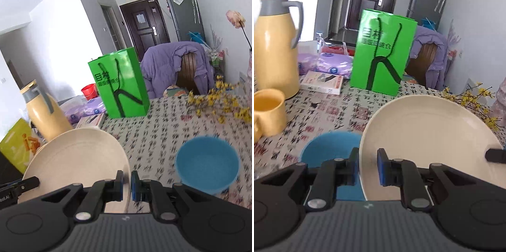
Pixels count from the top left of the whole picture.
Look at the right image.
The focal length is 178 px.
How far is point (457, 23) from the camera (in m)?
1.956
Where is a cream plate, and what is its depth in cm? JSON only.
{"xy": [429, 140], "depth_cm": 20.4}
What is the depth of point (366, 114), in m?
0.512
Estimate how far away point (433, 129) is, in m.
0.209
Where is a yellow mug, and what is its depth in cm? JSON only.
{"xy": [264, 114], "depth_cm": 32.9}
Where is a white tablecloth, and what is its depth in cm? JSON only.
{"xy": [332, 112], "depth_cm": 49.0}
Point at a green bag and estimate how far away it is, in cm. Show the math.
Pixel: (382, 53)
Edges: (355, 46), (408, 58)
Size in pixels = sqrt((408 - 355)^2 + (58 - 46)^2) = 54 px
Actual size: about 17.4 cm
Depth = focal length * actual size / size in pixels = 178 * 17.4 / 54 = 57.4 cm
